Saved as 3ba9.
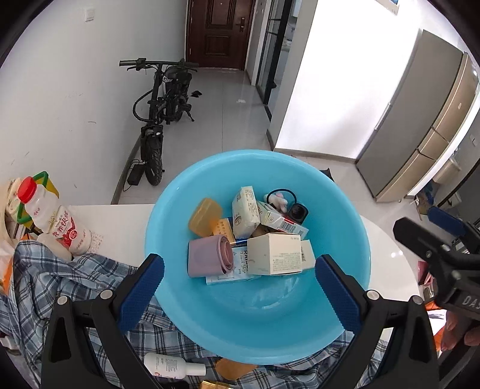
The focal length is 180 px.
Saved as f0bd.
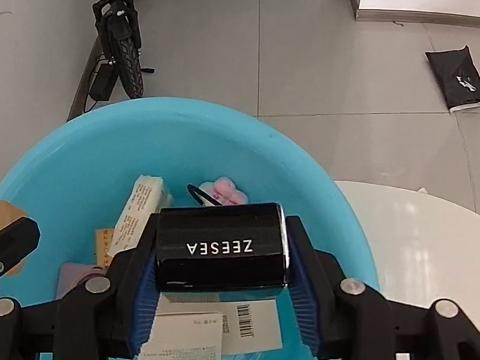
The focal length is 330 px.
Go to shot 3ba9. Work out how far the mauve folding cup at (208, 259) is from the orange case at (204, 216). Roughly 6.6 cm
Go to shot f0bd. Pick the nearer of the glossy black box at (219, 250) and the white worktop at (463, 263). The glossy black box
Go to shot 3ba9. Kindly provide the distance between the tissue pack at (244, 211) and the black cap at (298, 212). Roughly 9.1 cm
